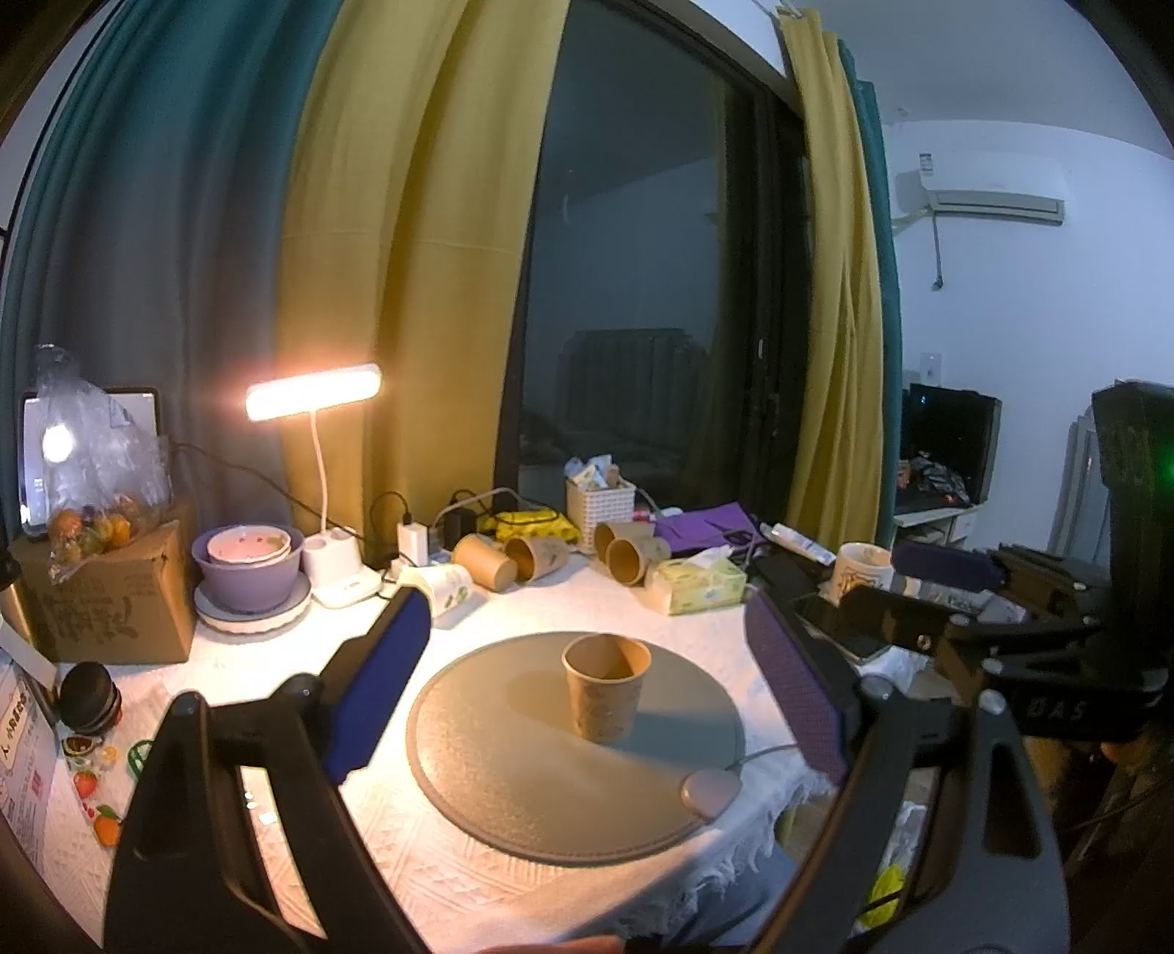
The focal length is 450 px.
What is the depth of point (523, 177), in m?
0.566
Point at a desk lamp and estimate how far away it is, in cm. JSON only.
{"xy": [340, 581], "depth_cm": 56.5}
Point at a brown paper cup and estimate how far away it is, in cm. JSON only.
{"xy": [605, 667], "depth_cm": 38.9}
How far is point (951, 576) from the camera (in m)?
0.157
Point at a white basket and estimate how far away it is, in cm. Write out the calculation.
Position in the image: (593, 508)
Edge pixels: (568, 517), (632, 515)
Size in the image = √((632 - 568)² + (517 - 515)²) = 64 px
Physical size ≈ 11.5 cm
Depth = focal length × physical size / size in the image = 450 × 11.5 / 64 = 80.9 cm
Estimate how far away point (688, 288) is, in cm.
122.6
